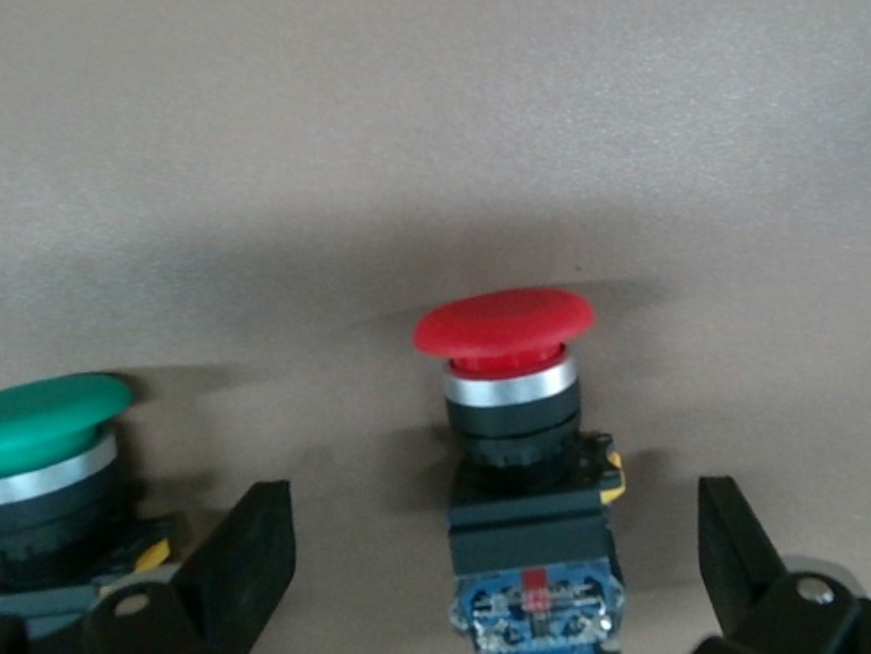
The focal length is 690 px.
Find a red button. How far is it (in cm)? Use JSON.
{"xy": [503, 327], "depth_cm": 15.3}
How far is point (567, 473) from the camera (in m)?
0.159
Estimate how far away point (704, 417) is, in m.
0.173
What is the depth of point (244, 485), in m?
0.174
